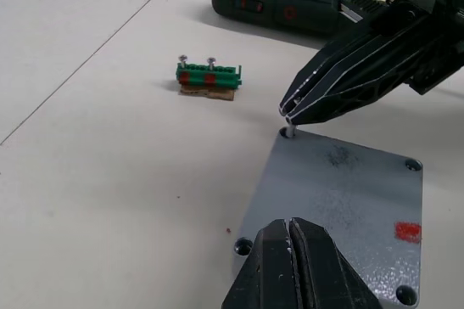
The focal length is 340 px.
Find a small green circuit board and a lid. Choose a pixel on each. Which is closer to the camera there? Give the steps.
Small green circuit board: at (207, 77), depth ~ 25.2 cm
Lid: at (349, 212), depth ~ 13.8 cm
Depths: 13.8 < 25.2
Closer: lid
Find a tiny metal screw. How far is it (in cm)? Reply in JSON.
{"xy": [288, 130], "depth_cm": 16.2}
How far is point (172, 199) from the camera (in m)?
0.201
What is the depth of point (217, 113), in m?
0.251
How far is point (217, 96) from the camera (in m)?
0.258
